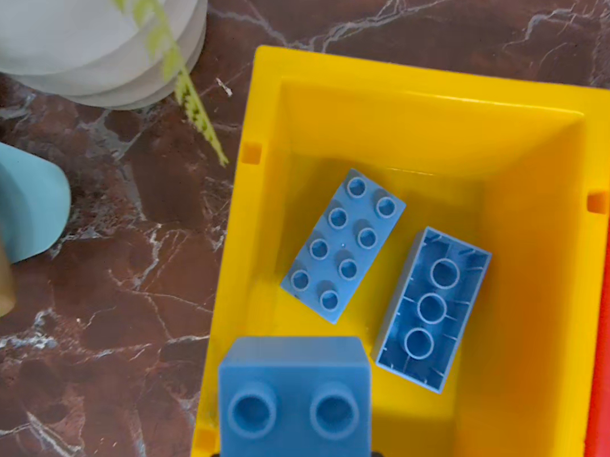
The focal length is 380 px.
Please determine how far apart the blue lego @ (x=295, y=385) and the blue brick @ (x=332, y=263) are. Use centimeters. Answer in JSON. -> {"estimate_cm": 10.9}
Looking at this picture, how long is the blue brick @ (x=332, y=263) in centimeters? Answer in JSON. -> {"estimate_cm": 6.3}
At what distance from the camera does the blue brick @ (x=332, y=263) appear in centimeters? Answer in JSON. -> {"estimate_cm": 18.1}
closer one? the blue lego @ (x=295, y=385) / the white flower pot
Answer in JSON. -> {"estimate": "blue lego"}
